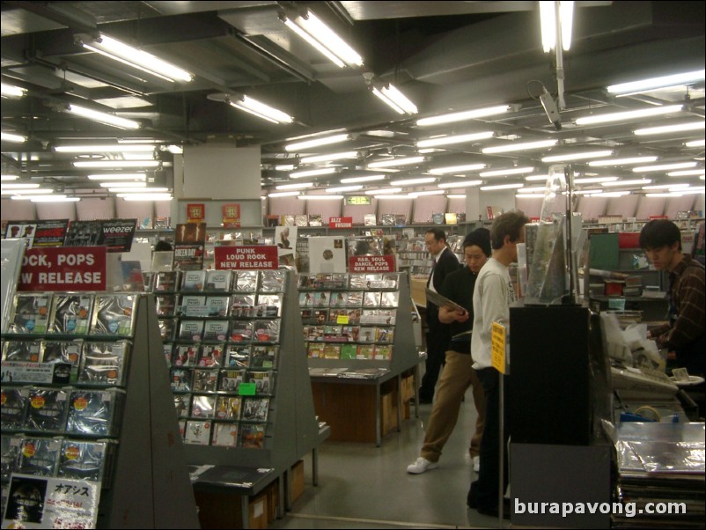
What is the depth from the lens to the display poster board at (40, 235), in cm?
336.3
